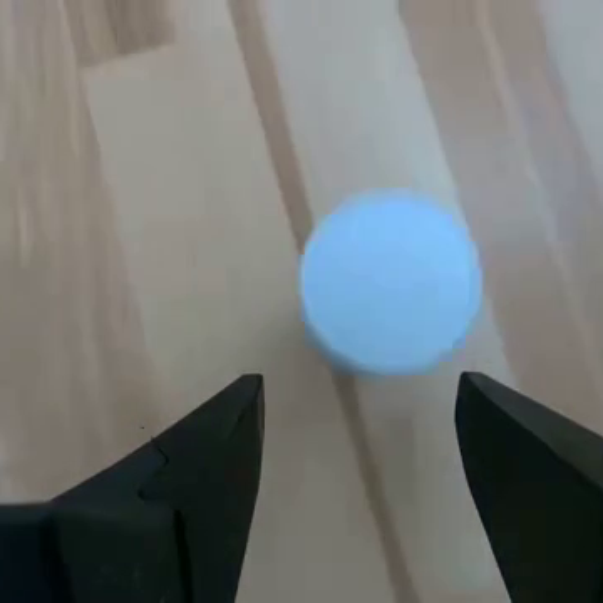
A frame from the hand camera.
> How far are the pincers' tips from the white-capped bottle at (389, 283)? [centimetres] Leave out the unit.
3.8
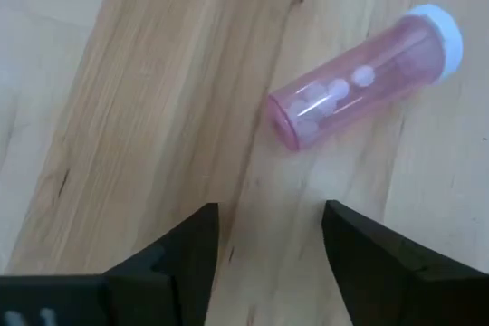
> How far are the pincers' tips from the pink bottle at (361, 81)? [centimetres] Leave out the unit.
6.1
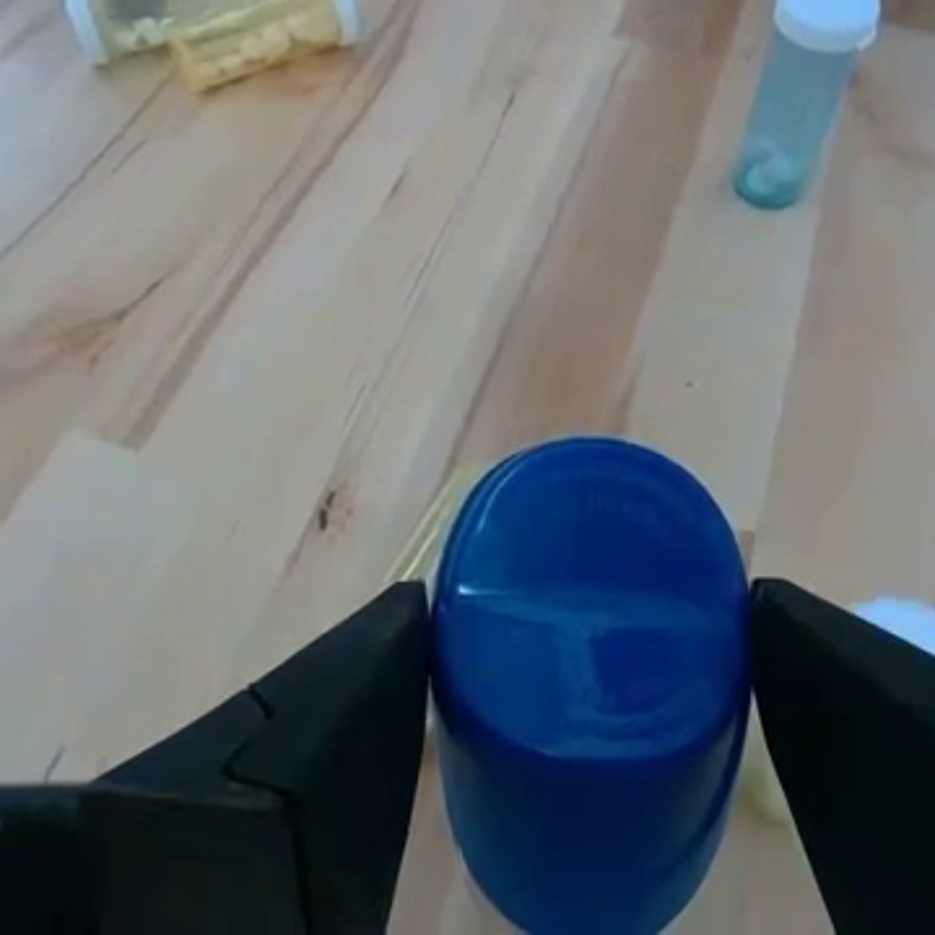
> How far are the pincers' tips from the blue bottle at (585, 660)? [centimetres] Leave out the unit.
1.7
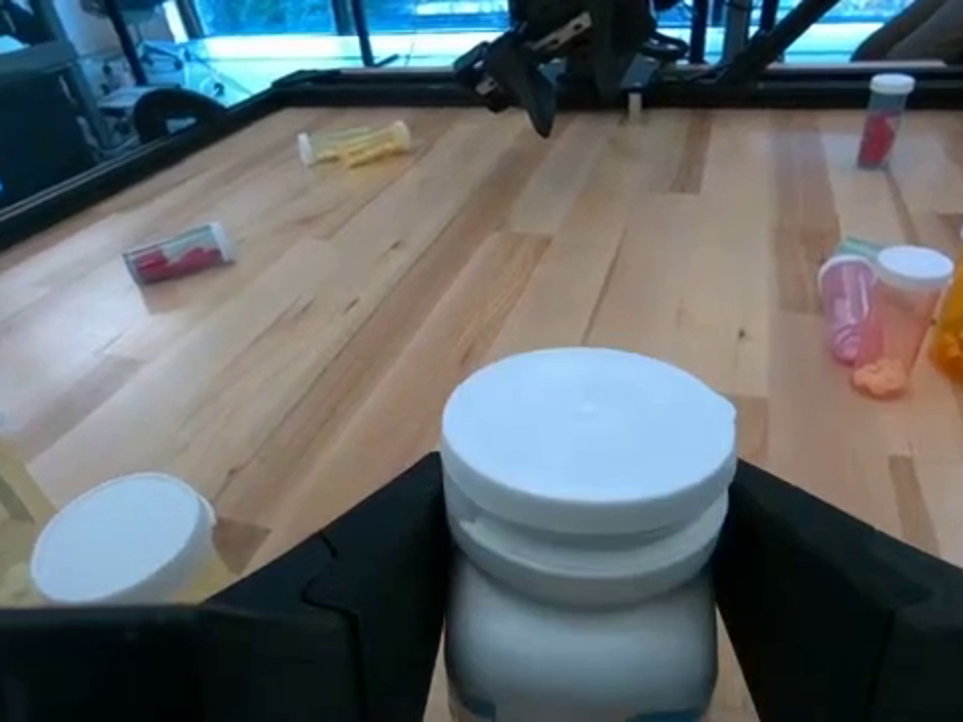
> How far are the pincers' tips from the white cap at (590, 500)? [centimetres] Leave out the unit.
3.7
